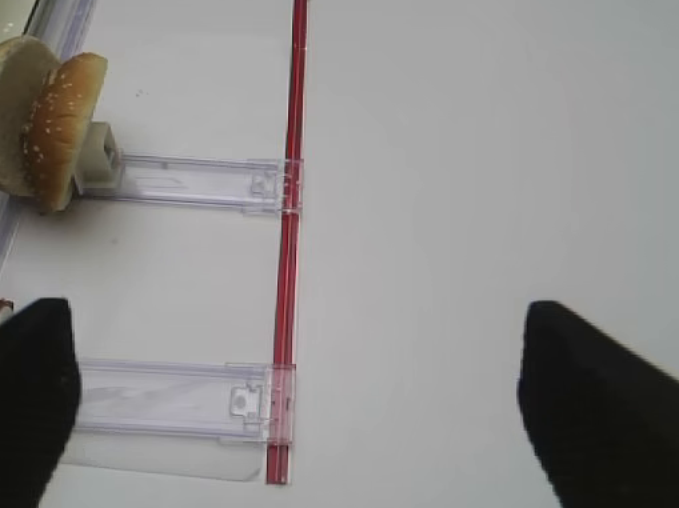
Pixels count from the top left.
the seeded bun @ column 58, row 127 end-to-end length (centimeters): 8.0
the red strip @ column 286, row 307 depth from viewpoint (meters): 0.363
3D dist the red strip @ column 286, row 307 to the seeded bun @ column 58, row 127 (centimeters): 15.4
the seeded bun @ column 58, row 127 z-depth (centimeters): 32.7
